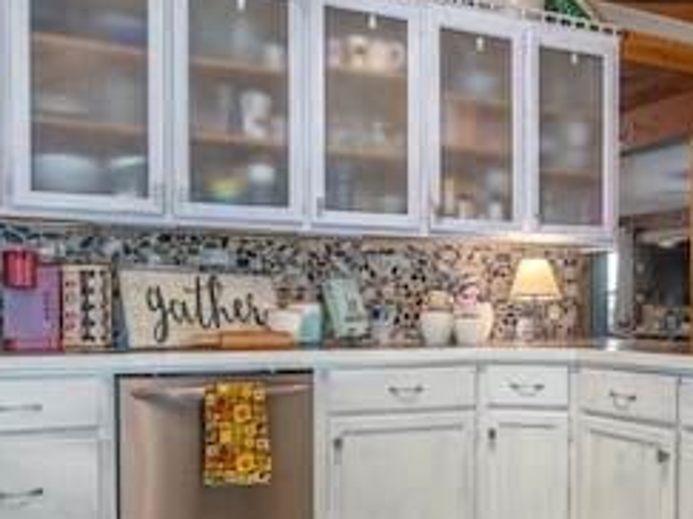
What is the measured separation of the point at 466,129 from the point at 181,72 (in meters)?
1.11

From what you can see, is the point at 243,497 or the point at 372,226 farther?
the point at 372,226

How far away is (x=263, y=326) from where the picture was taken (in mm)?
3063

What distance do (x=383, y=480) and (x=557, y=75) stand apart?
5.92ft

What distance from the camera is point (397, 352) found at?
273cm

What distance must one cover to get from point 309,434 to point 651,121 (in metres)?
3.00

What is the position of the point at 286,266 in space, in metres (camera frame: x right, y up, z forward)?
(-0.22, -0.03, 3.20)

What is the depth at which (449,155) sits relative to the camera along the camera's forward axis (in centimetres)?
316

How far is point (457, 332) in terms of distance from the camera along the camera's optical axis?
313 cm

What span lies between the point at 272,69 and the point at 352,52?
12.4 inches

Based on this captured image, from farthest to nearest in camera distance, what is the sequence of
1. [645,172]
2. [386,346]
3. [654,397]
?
[645,172] → [386,346] → [654,397]

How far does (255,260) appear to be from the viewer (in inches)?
124

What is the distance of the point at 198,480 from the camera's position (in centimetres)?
247

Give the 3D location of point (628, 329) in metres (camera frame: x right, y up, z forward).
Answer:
(2.86, -0.70, 7.87)

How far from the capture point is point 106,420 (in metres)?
2.42

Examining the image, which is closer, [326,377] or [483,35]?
[326,377]

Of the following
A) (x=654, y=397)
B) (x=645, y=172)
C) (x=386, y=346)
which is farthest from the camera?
(x=645, y=172)

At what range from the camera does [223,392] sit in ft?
8.09

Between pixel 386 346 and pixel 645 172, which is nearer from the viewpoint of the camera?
pixel 386 346

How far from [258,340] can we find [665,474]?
55.4 inches

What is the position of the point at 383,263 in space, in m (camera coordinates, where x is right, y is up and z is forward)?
(0.17, -0.02, 3.36)

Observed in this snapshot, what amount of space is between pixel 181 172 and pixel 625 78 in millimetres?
2471

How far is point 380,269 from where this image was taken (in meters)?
3.35
